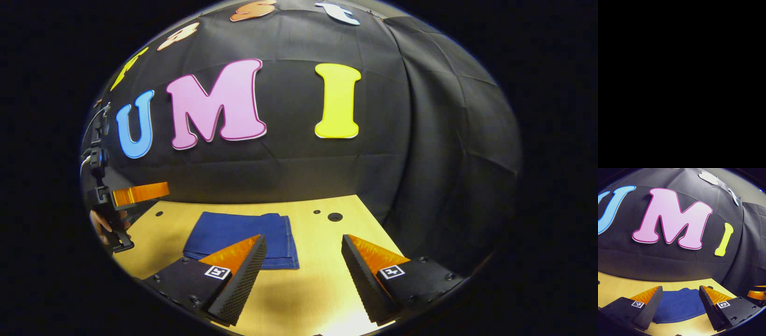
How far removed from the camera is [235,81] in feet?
1.192

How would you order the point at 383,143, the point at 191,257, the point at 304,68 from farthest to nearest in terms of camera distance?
1. the point at 383,143
2. the point at 304,68
3. the point at 191,257

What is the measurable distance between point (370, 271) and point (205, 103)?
1.843ft

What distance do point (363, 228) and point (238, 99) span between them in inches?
24.64

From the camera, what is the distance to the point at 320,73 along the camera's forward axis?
398mm

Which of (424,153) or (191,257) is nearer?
(191,257)

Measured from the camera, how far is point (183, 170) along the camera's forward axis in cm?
47.0

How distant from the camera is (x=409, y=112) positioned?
1.653 feet

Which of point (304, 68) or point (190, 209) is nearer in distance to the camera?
point (304, 68)

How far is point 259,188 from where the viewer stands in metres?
0.563

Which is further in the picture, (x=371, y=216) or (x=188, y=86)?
(x=371, y=216)

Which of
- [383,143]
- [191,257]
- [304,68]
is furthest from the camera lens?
[383,143]

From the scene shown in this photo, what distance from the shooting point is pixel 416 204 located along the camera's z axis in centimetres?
52.3

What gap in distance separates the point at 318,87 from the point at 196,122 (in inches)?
16.58

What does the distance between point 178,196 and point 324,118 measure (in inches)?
29.09

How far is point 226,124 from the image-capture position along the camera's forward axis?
0.417 meters

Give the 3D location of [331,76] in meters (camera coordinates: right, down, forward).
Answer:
(0.106, -0.361, 0.408)

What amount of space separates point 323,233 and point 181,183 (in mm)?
607

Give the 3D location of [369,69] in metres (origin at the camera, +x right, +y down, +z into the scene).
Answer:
(0.277, -0.455, 0.411)

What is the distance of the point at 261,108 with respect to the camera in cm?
41.9

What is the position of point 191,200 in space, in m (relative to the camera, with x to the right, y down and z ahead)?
(-0.502, 0.148, 0.555)

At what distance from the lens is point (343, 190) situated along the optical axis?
0.628 m

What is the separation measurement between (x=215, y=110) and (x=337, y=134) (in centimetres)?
41.8
